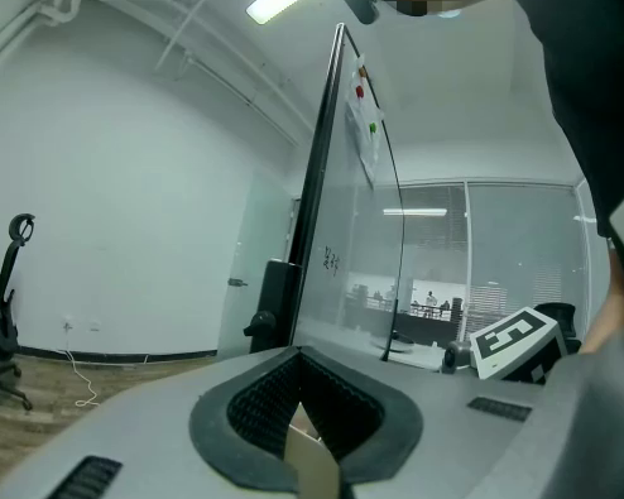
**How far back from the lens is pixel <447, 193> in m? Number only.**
1.7

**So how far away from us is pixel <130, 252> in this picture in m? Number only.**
1.3

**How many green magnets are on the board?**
There is one green magnet visible on the board.

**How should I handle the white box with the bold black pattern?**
Grip it gently by its sides and avoid covering or scuffing the printed pattern.

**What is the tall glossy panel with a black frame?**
It looks like a whiteboard standing upright, seen from a steep angle.

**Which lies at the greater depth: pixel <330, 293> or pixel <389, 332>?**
pixel <389, 332>

